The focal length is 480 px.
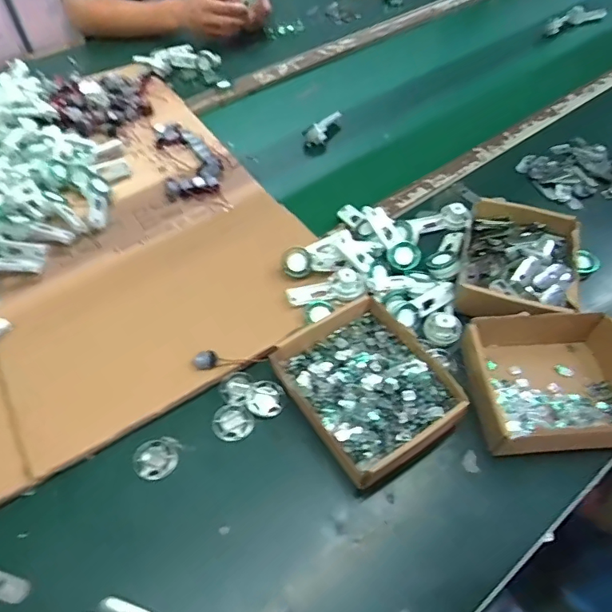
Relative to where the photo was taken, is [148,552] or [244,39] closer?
[148,552]

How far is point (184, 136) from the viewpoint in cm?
80.6

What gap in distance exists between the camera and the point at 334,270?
0.61 meters

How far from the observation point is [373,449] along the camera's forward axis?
46.6cm

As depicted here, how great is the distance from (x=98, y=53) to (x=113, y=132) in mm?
422

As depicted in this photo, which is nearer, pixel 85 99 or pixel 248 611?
pixel 248 611

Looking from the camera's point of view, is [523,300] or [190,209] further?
[190,209]

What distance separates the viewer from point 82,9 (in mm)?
1045

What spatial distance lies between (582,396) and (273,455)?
346 millimetres

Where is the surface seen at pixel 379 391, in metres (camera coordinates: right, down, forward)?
(0.078, 0.091, 0.510)

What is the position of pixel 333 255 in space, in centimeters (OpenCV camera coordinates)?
(3.5, -6.4, 60.4)

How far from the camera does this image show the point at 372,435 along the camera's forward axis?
0.48 meters

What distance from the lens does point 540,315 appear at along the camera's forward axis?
1.810 ft

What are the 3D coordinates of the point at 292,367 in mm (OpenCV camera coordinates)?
(-15, 69, 535)

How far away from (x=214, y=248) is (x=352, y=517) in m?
0.40

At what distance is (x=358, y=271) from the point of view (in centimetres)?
60.2

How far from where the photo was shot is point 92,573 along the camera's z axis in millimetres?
438

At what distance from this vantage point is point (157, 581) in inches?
17.11

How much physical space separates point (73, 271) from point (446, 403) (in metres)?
0.51

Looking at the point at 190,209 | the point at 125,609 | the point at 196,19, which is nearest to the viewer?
the point at 125,609

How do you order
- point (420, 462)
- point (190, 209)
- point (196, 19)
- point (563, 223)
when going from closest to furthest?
point (420, 462)
point (563, 223)
point (190, 209)
point (196, 19)

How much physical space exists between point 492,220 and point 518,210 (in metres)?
0.03

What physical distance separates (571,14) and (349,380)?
1.02 m
